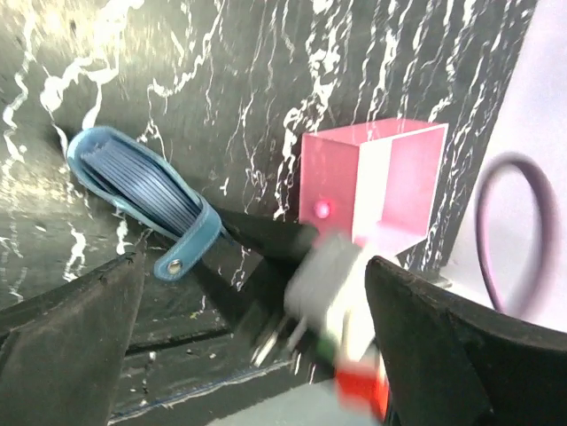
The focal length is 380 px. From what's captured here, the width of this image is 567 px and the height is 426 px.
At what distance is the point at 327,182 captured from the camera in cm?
39.3

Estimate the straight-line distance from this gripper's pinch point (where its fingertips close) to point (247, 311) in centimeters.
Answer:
7.0

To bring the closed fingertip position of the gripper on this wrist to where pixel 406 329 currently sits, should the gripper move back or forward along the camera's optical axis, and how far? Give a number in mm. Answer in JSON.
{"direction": "back", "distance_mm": 37}

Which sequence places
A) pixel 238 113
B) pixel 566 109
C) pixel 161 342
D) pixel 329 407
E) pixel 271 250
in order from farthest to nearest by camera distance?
pixel 566 109
pixel 329 407
pixel 161 342
pixel 238 113
pixel 271 250

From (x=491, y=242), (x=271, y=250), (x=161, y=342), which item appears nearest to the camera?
(x=271, y=250)

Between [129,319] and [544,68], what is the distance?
83.7 centimetres

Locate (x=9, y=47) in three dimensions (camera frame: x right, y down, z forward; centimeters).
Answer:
(-16.2, -9.8, 21.4)

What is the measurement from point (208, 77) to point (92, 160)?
122 millimetres

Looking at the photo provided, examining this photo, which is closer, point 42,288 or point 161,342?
point 42,288

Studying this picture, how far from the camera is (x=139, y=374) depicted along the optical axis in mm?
359

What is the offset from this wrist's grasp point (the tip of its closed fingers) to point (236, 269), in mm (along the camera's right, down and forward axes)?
(-38, 40, 250)

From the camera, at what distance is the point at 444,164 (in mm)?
655

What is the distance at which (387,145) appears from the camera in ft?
1.686

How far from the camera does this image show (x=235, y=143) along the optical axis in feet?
1.143

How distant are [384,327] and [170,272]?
0.135m

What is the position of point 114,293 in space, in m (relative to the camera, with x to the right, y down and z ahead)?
(-0.054, 0.025, 0.118)

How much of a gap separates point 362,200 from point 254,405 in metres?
0.304

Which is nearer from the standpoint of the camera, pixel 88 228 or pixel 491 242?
pixel 88 228

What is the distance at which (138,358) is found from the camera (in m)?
0.352

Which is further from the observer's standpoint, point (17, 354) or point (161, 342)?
point (161, 342)

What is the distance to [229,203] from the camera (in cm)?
36.5

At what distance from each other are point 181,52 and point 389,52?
10.87 inches

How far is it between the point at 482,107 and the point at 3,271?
2.397ft

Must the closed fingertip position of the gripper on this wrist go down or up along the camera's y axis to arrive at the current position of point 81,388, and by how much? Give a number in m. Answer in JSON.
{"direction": "down", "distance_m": 0.026}

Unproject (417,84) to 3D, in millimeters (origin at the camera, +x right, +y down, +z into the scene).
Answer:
(179, -171, 525)

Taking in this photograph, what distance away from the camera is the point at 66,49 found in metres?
0.235

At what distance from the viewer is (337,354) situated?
158mm
